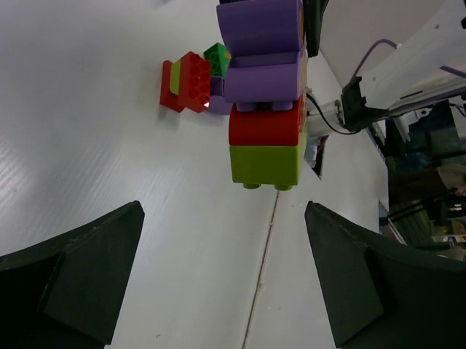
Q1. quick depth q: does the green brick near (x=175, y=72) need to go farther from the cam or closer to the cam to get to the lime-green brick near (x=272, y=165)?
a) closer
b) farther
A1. a)

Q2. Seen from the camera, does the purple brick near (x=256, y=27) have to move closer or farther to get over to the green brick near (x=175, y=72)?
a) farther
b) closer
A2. a)

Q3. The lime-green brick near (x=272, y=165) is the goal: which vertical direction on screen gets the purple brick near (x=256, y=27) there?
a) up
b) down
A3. b)

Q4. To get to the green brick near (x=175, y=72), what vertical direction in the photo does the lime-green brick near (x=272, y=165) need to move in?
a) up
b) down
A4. a)

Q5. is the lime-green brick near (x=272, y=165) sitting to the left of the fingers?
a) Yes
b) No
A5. b)

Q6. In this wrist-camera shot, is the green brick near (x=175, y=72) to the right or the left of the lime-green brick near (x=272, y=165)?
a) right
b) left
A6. b)

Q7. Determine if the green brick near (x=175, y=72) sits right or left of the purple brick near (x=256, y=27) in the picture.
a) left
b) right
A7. a)

